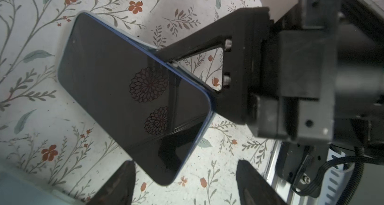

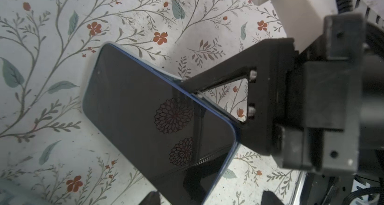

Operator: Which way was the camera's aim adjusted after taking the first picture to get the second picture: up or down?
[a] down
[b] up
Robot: b
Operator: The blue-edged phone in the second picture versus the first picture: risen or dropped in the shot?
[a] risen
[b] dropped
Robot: b
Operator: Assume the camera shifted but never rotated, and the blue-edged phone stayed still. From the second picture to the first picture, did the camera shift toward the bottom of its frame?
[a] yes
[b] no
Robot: a
